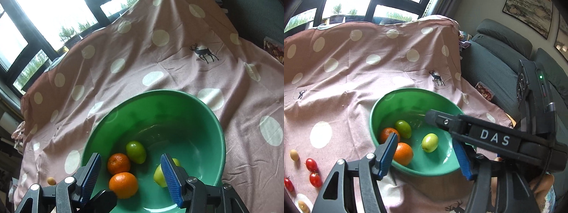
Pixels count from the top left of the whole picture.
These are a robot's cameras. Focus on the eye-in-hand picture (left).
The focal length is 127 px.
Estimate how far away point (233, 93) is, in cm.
19.9
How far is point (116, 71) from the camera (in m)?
0.450
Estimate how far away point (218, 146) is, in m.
0.116
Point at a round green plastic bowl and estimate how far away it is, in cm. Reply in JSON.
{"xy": [211, 118], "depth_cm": 13.0}
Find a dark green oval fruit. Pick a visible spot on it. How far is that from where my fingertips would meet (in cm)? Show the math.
Where the fingertips would meet: at (133, 157), depth ≈ 12.9 cm
Dark green oval fruit: at (136, 152), depth ≈ 21.2 cm
Ahead = object depth − fingertip depth = 21.2 − 12.9 = 8.3 cm
Right of the fingertips ≈ 0.5 cm
Down from the fingertips ≈ 1.3 cm
Total distance = √(ahead² + right² + down²) = √(8.3² + 0.5² + 1.3²) = 8.4 cm
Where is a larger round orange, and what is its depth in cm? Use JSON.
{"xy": [123, 185], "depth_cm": 17.6}
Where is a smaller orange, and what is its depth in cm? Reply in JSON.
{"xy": [119, 163], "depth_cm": 20.8}
